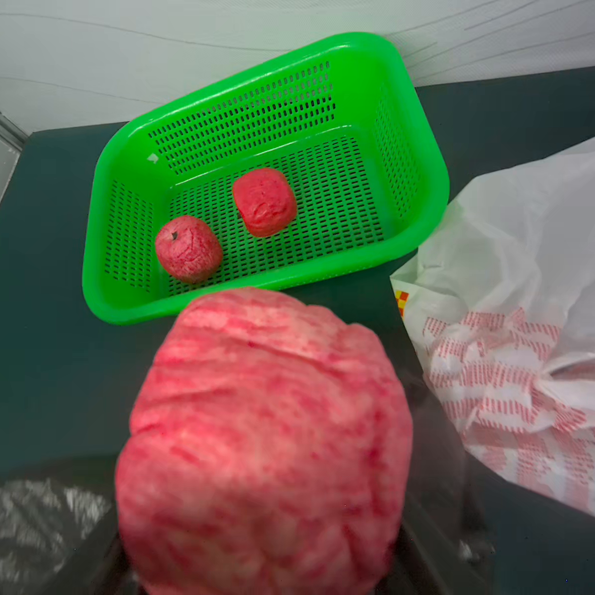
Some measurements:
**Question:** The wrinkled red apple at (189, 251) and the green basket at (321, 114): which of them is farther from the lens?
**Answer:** green basket

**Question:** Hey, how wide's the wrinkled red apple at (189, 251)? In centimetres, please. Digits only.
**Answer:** 6.7

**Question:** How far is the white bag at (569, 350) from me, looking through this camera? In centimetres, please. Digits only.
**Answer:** 22.8

